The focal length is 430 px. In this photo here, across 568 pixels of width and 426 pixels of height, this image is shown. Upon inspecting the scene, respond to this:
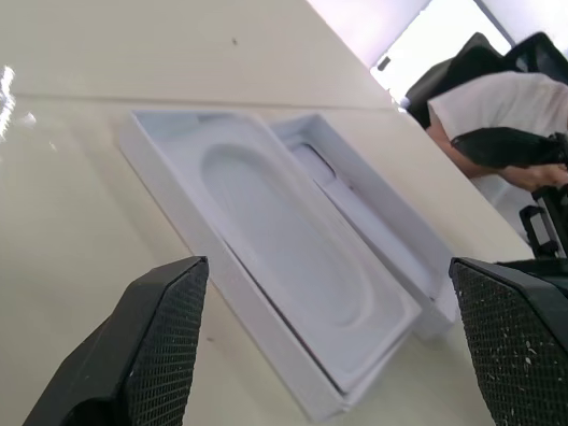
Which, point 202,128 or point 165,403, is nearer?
point 165,403

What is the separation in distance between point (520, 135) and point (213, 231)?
183mm

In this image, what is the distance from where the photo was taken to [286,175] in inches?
11.15

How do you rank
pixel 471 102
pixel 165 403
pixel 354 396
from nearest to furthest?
pixel 165 403 < pixel 354 396 < pixel 471 102

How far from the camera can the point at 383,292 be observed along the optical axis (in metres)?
0.26

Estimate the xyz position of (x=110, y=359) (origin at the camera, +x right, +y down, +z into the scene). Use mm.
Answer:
(-25, 21, 61)

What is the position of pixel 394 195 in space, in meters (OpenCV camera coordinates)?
(0.098, -0.016, 0.373)

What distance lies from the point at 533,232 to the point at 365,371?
15.6 cm

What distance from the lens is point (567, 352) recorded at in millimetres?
60

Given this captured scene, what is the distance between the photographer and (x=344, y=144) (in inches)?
14.86

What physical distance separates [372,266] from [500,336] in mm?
188

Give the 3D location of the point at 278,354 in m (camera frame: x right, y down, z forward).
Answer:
(-0.003, 0.067, 0.197)

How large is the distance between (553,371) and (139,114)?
225 mm

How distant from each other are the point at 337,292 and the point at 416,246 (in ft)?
0.52

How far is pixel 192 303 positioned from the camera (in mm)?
92

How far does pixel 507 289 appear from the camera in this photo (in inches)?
3.02

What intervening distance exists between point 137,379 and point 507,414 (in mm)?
66

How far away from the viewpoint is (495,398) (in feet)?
0.26

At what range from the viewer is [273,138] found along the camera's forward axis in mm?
292

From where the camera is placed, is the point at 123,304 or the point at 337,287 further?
the point at 337,287

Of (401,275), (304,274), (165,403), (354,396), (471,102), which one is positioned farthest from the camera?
(471,102)

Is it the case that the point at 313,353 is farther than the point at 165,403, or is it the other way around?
the point at 313,353

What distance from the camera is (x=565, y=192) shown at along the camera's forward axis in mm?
253
